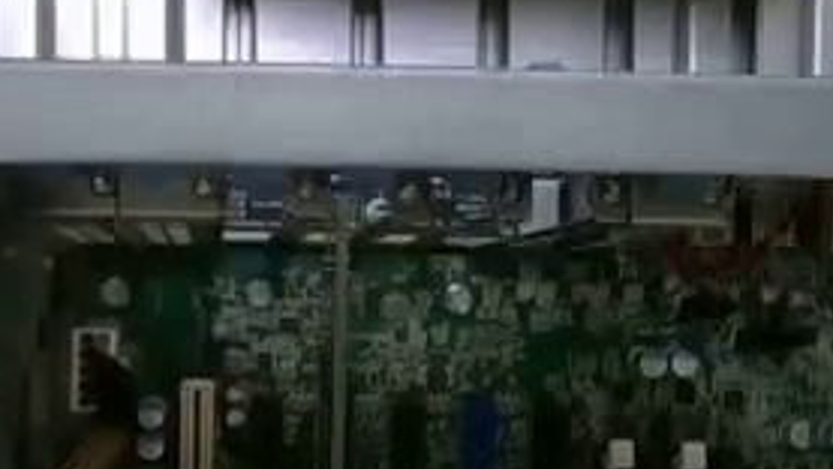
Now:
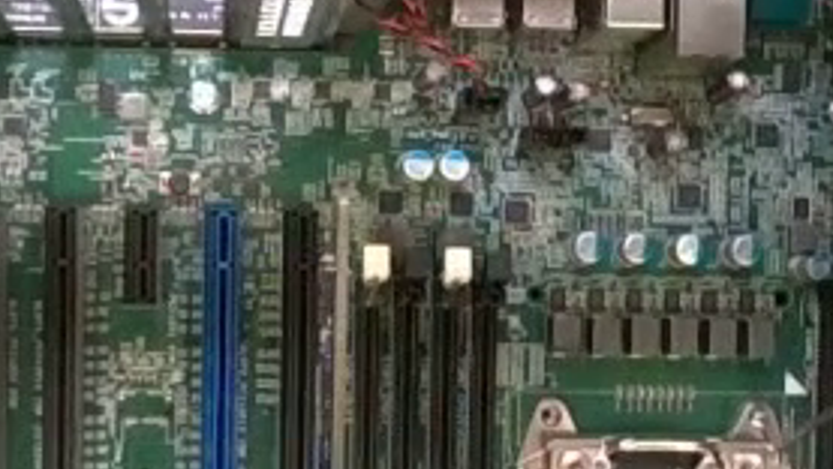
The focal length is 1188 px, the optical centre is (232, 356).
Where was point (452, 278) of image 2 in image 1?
[687, 468]
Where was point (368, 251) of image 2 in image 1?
[613, 444]
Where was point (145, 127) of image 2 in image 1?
[406, 325]
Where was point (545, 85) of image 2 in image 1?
[768, 294]
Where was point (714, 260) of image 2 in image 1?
out of view
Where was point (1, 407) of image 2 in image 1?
out of view
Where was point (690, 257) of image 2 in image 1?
out of view
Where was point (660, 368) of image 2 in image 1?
out of view
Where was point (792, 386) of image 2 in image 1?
out of view
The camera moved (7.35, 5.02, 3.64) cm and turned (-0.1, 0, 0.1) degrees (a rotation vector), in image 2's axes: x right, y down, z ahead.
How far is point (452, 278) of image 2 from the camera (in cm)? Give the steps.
In image 1: (687, 468)
Lens distortion: small
Without the rotation = (687, 468) rotated by (0.1, 0, -0.1) degrees = (687, 465)
Parallax in x = 687 - 452 = 235 px
Pixels from centre = 687 - 232 = 455 px
Depth = (focal length * move right - pixels from centre * move ahead) / parallax = (1188 * 7.35 - 455 * 3.64) / 235 = (8731.8 - 1656.2) / 235 = 7075.6 / 235 = 30.1 cm
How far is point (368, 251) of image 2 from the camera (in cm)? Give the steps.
In image 1: (613, 444)
Lens distortion: small
Without the rotation = (613, 444) rotated by (0.1, 0, -0.1) degrees = (613, 441)
Parallax in x = 613 - 368 = 245 px
Pixels from centre = 613 - 232 = 381 px
Depth = (focal length * move right - pixels from centre * move ahead) / parallax = (1188 * 7.35 - 381 * 3.64) / 245 = (8731.8 - 1386.84) / 245 = 7344.96 / 245 = 30.0 cm
